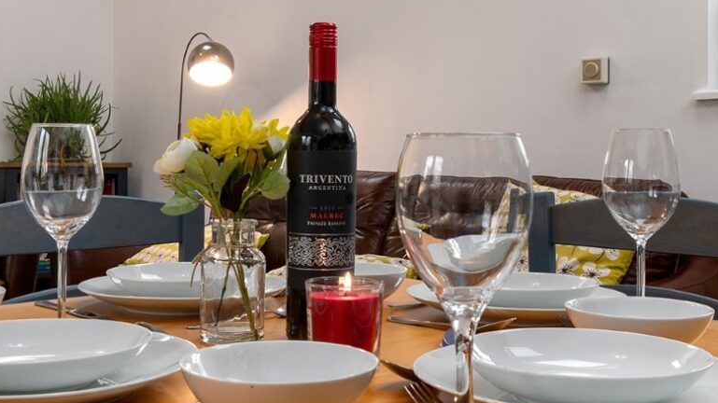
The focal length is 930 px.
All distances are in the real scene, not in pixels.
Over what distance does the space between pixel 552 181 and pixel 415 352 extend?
84.9 inches

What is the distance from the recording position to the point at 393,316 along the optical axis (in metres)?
1.17

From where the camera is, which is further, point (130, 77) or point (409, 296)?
point (130, 77)

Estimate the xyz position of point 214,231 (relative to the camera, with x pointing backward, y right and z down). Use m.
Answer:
(-0.91, -0.14, 0.03)

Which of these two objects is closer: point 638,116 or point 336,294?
point 336,294

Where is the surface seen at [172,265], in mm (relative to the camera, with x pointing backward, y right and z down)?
(-1298, -261, 89)

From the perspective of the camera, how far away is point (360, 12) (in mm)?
3981

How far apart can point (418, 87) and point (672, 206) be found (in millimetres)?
2773

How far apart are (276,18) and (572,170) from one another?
1741mm

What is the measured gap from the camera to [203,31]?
471 centimetres

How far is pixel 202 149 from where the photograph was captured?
2.91 ft

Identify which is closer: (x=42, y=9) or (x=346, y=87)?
(x=346, y=87)

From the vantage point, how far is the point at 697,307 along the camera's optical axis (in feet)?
3.17

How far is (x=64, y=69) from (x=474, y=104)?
8.45 ft

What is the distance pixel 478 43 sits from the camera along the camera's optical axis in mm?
3550

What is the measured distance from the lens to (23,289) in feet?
11.7

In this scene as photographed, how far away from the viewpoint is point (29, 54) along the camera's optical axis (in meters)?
4.91

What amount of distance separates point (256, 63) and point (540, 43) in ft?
5.20

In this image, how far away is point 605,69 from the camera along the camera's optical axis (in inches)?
124

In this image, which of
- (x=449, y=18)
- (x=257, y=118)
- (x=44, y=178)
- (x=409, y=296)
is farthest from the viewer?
(x=257, y=118)

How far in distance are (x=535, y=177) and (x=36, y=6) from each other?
310cm

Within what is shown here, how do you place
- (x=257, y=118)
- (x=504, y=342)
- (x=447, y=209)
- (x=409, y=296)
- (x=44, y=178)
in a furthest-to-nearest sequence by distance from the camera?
(x=257, y=118) > (x=409, y=296) > (x=44, y=178) > (x=504, y=342) > (x=447, y=209)

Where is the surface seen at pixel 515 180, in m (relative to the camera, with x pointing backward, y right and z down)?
(-0.60, 0.10, -0.01)
